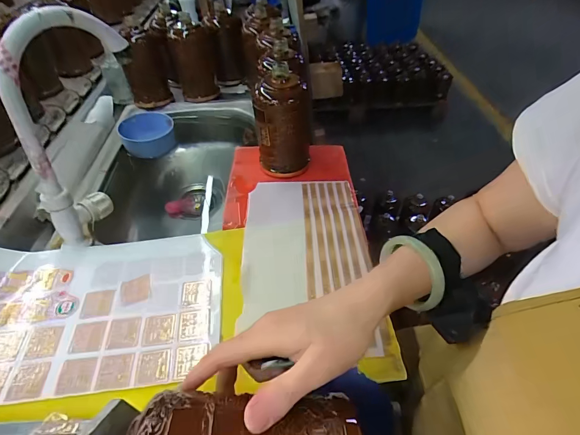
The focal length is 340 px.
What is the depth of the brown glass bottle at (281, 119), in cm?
55.1
